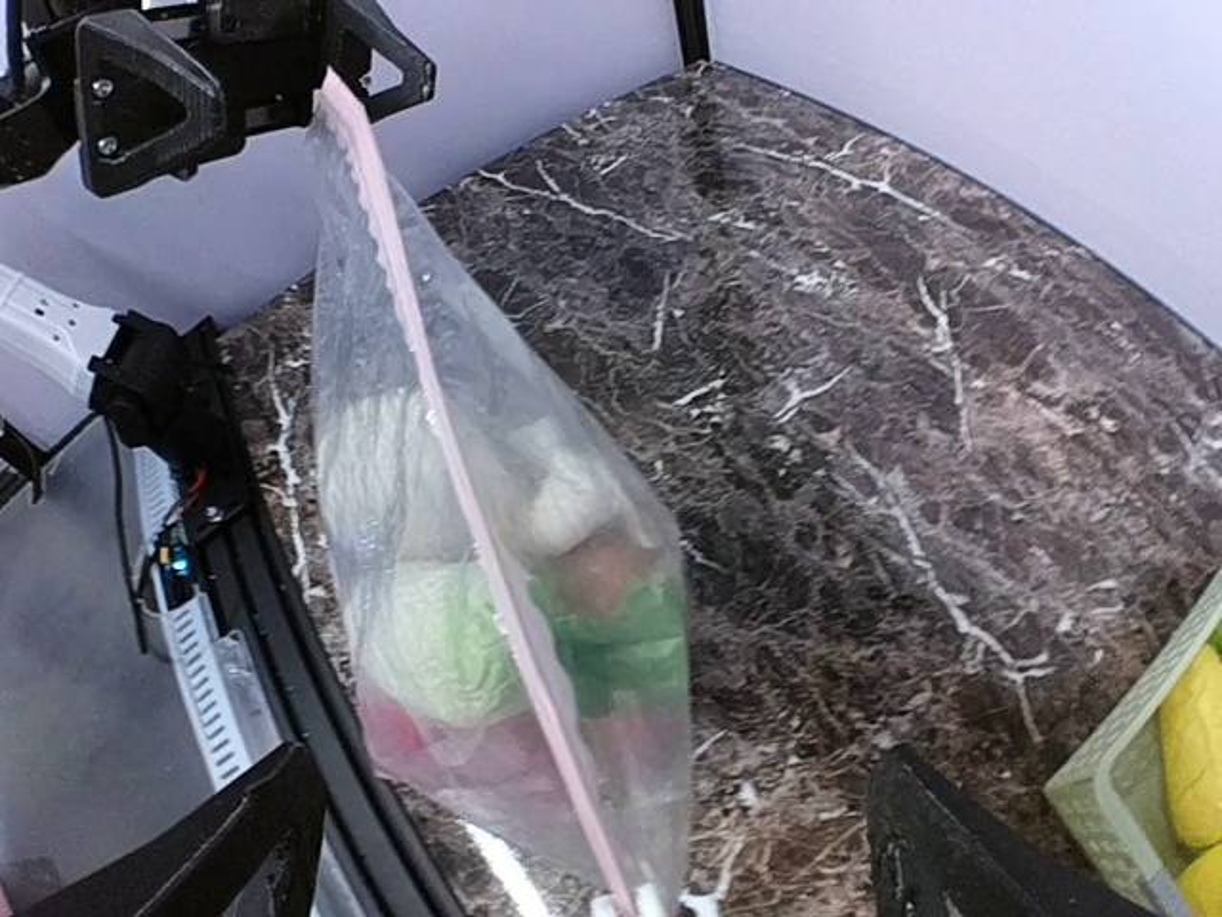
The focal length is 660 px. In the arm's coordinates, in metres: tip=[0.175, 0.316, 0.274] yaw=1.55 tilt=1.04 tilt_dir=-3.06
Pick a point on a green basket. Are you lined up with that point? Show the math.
Green basket: at (1110, 797)
Spot straight below the gripper: (685, 825)
Gap right in the image ≈ 0.198 m
Gap up in the image ≈ -0.024 m (measured parallel to the ground, though from here the point appears above the landing spot)
Image right, in the arm's axes = (cos(yaw), sin(yaw)) = (cos(1.55), sin(1.55)) = (0.021, 1.000)
Image up, in the arm's axes = (-sin(yaw), cos(yaw)) = (-1.000, 0.021)
Move = gap right * image right + gap up * image up = 0.198 * (0.021, 1.000) + (-0.024) * (-1.000, 0.021) = (0.028, 0.197) m
Target = tip + move = (0.175, 0.316) + (0.028, 0.197) = (0.203, 0.513) m
Distance to move = sqrt(0.028^2 + 0.197^2) = 0.199 m
Lined up (within 0.02 m)? 0.199 >= 0.02, so no
